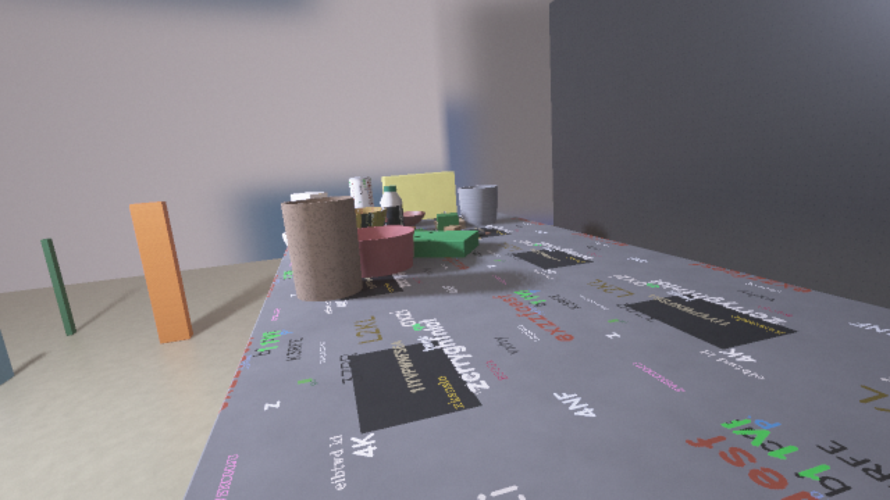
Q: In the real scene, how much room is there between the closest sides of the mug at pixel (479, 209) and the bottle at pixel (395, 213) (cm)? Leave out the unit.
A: 14.0
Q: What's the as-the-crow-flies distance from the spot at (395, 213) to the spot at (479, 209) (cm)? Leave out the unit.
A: 19.6
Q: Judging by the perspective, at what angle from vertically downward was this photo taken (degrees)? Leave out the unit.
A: 78
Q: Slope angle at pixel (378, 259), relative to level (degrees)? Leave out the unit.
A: 83
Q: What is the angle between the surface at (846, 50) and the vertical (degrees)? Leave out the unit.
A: 0
